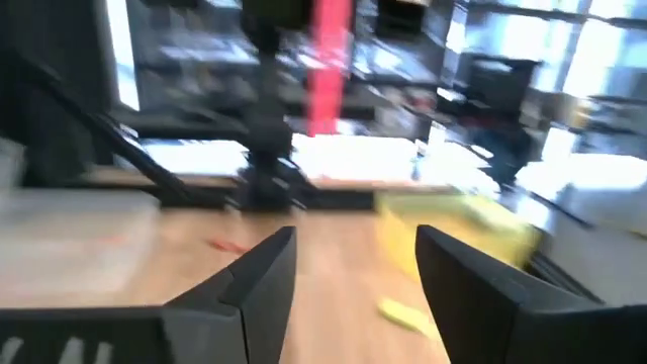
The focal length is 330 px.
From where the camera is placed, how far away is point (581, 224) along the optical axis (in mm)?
2609

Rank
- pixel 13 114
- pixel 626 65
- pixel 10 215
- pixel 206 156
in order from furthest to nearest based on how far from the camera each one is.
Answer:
pixel 626 65 → pixel 206 156 → pixel 13 114 → pixel 10 215

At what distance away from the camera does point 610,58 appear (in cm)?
307.2

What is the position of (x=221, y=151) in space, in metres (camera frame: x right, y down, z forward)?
(-0.288, -0.083, 0.871)

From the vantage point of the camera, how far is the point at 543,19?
10.364ft

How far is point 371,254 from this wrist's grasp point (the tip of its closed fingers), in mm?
374

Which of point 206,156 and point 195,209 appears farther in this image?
point 206,156

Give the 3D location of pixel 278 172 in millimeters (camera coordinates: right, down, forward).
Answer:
(-89, -17, 562)

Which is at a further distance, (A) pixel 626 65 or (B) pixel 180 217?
(A) pixel 626 65

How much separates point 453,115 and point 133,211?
202.2cm

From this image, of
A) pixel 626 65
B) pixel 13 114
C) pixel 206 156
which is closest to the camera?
pixel 13 114

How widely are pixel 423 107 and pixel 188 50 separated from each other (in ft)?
6.884

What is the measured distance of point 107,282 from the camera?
371mm

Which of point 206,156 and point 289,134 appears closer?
point 289,134

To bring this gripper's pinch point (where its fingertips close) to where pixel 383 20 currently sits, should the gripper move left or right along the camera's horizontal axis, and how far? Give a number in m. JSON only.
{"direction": "right", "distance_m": 0.026}

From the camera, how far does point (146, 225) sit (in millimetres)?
412

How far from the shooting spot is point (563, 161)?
2.892m

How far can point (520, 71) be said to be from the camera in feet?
6.609

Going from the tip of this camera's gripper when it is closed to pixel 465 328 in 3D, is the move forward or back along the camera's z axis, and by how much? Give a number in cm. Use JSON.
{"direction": "back", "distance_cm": 3.4}

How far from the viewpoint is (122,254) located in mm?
374

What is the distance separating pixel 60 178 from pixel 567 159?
345.9 centimetres

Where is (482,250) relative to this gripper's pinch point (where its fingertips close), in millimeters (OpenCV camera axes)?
(188, 70, 317)

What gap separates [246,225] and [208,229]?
0.183 ft

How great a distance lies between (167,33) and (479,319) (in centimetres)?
342.8

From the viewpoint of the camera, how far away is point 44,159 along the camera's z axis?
0.494 metres

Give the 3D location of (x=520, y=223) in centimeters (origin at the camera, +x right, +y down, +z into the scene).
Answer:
(26.6, 5.9, 45.8)

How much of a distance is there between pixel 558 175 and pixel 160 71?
375.3 cm
